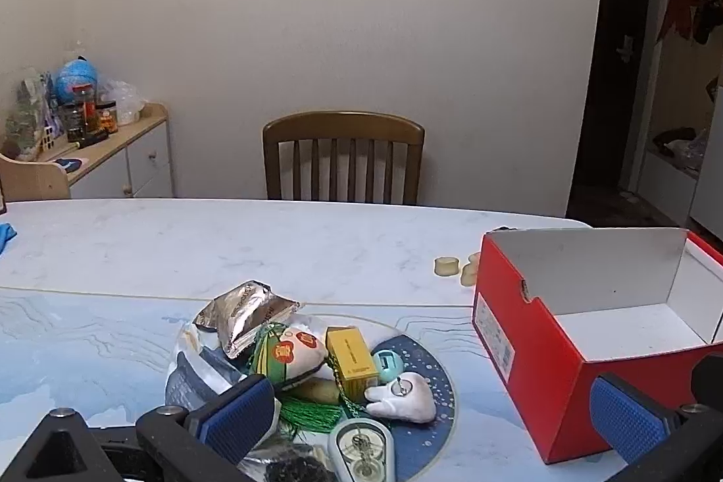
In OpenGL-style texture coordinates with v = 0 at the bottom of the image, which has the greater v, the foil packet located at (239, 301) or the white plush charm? The foil packet.
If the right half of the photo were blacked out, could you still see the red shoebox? No.
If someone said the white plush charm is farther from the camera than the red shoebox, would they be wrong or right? Wrong.
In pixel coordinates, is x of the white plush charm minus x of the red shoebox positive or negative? Negative.
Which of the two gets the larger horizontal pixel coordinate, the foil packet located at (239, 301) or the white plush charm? The white plush charm.
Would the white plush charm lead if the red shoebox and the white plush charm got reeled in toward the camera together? Yes.
